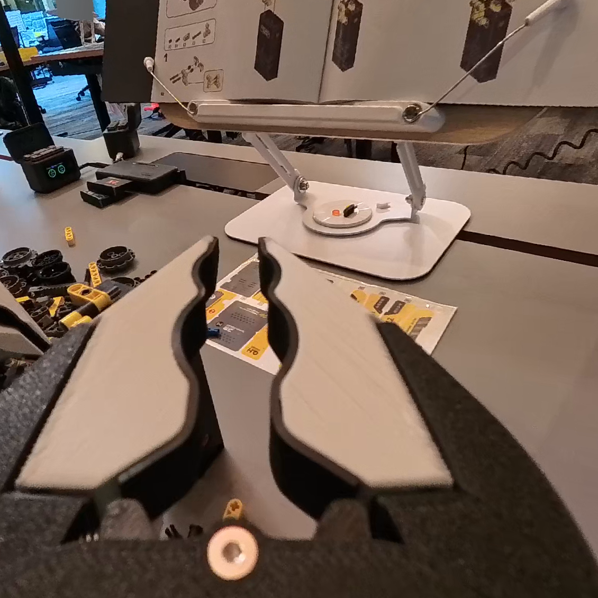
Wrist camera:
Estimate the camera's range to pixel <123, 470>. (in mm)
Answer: 63
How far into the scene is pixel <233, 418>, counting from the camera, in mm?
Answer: 265
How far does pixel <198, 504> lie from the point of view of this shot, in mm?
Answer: 222
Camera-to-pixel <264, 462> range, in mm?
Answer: 241
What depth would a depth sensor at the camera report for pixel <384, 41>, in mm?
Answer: 283
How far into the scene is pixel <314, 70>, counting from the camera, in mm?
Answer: 312
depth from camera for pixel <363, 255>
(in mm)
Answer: 406
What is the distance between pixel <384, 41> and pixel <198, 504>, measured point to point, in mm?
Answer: 303
